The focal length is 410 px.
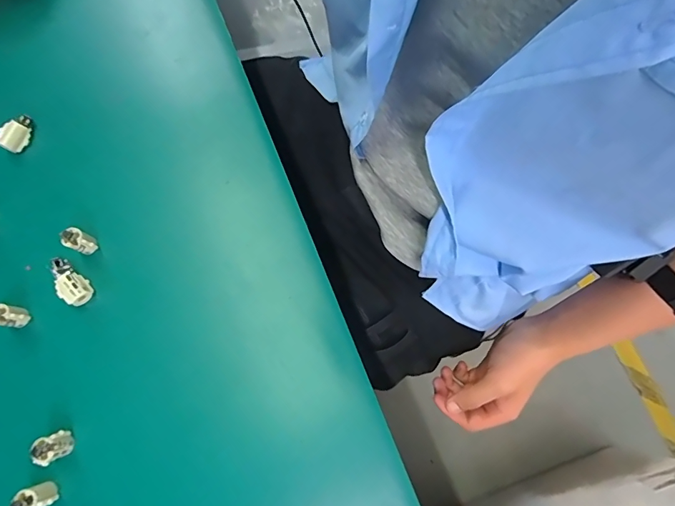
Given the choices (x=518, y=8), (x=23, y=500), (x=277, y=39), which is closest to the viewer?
(x=518, y=8)

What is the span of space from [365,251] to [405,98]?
17.0 centimetres

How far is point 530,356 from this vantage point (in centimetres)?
39.8

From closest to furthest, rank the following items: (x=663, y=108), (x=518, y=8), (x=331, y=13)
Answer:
1. (x=663, y=108)
2. (x=518, y=8)
3. (x=331, y=13)

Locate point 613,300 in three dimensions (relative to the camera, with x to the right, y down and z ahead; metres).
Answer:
(0.253, 0.044, 0.387)

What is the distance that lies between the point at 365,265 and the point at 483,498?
72.6cm

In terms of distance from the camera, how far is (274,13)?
3.474 ft

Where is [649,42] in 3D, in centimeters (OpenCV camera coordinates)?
(11.3, -7.6, 15.3)

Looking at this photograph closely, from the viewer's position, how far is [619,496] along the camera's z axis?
26.44 inches

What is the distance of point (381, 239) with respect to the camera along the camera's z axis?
0.413 metres

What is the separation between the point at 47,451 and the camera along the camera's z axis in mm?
249

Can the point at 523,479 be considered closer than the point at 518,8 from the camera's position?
No

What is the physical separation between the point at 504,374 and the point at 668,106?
0.275 metres

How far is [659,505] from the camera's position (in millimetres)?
596

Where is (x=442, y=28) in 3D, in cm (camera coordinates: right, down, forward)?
(6.9, -14.7, 27.4)

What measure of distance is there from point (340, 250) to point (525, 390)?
0.759ft

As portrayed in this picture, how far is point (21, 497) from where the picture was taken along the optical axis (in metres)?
0.242

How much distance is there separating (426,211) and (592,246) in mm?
123

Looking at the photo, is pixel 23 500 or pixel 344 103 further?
pixel 344 103

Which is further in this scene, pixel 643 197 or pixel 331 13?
pixel 331 13

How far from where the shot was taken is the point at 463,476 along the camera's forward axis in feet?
3.056

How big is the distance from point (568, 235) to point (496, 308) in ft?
0.433

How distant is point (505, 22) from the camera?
0.748 ft
